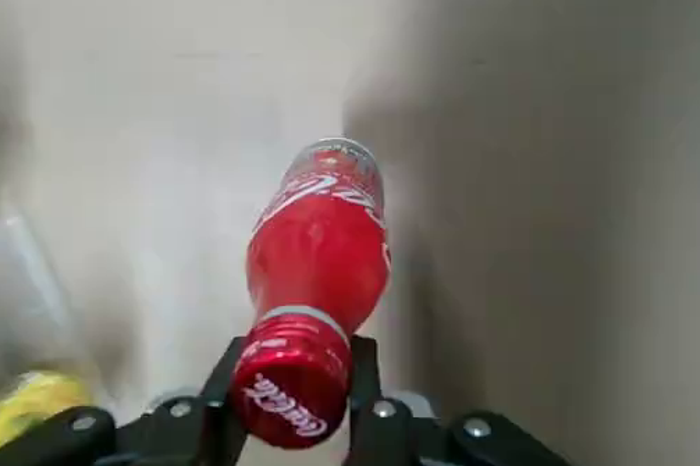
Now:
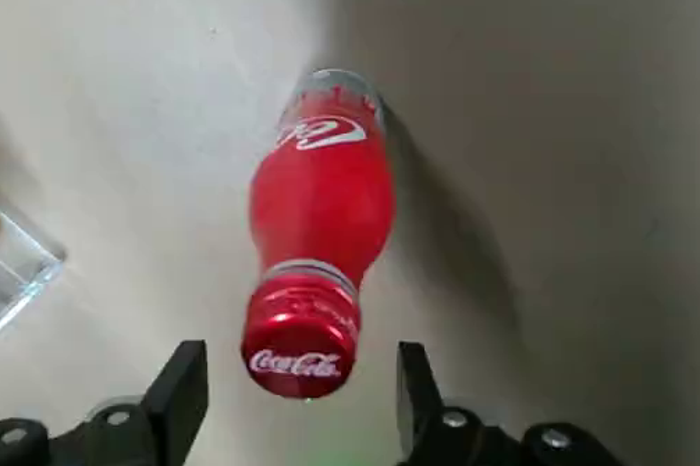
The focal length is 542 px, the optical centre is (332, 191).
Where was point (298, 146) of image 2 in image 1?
moved
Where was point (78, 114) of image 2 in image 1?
[200, 367]
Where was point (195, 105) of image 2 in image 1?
hidden
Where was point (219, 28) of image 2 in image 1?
hidden
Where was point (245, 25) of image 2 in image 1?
hidden
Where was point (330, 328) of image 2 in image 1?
moved
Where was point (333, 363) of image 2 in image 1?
moved
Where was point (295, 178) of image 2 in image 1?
moved
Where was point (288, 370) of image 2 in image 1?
moved
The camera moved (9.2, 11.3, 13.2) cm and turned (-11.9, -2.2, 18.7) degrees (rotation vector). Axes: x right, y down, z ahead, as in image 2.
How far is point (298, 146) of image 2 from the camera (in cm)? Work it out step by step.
Match in image 1: it moved, so can't triangulate
Estimated depth ≈ 17.8 cm
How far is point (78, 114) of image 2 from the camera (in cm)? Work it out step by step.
Match in image 1: (200, 367)
Lens distortion: small
Corrected for the turn = (200, 367) rotated by (11.9, 2.2, -18.7) degrees = (270, 277)
Shift in x = 270 − 78 = 192 px
Pixels from centre = 270 − 332 = -62 px
Depth = (focal length × move right − pixels from centre × move ahead) / shift = (542 × 9.2 − (-62) × 13.2) / 192 = (4986.4 − (-818.4)) / 192 = 5804.8 / 192 = 30.2 cm
